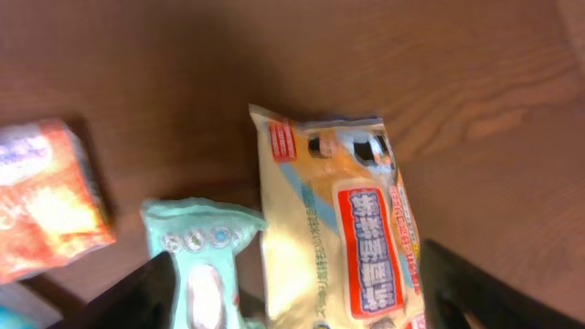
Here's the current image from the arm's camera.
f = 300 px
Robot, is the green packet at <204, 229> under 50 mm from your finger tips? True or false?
false
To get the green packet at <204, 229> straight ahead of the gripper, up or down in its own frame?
down
